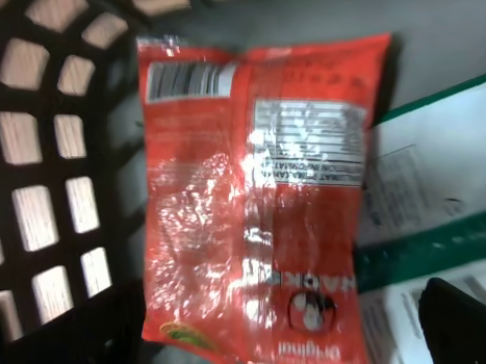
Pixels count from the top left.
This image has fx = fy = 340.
gripper centering move for the green-and-white packet near (485, 198) ... right 8.5 centimetres / up 0.3 centimetres
forward distance from the fingertips along the approach axis to the green-and-white packet near (485, 198) ... 4.9 centimetres
